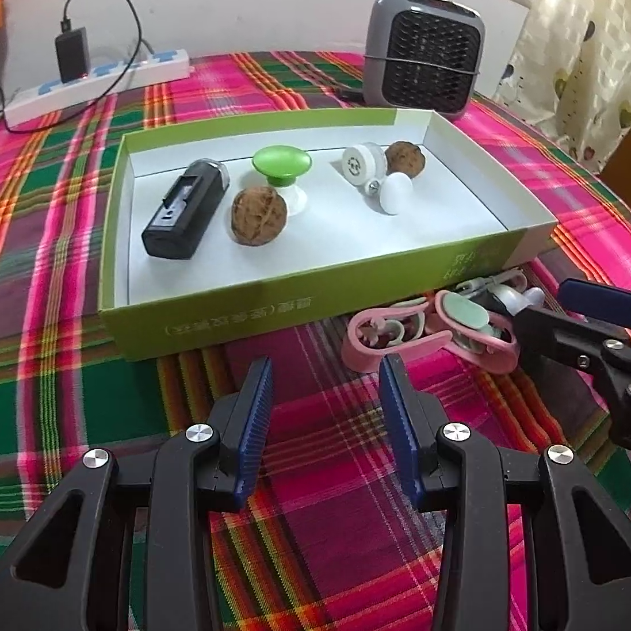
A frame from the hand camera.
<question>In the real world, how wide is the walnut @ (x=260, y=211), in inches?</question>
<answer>I'd put it at 1.1 in.</answer>
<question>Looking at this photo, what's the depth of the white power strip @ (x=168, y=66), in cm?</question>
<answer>Around 34.4 cm.</answer>
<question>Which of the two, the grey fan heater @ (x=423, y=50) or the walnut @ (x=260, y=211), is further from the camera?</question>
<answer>That would be the grey fan heater.</answer>
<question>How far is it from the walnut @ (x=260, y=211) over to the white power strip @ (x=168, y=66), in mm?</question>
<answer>325 mm</answer>
